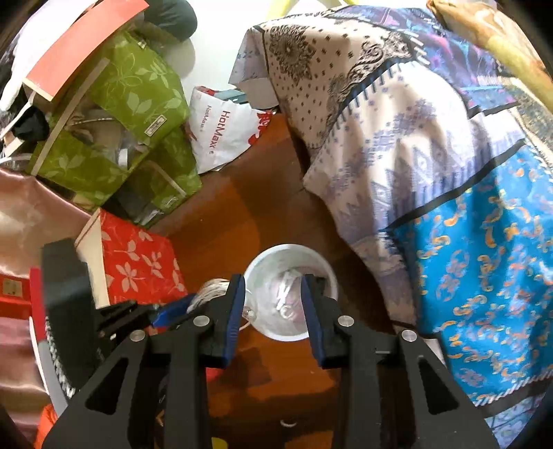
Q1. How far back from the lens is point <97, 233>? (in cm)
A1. 42.4 cm

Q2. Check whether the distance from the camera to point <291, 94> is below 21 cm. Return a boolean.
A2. false

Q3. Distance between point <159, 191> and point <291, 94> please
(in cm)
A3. 59.7 cm

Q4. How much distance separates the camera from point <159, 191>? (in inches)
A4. 26.9 in

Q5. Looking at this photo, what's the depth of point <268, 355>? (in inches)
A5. 20.6 in

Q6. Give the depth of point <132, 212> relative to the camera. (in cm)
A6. 72.9 cm

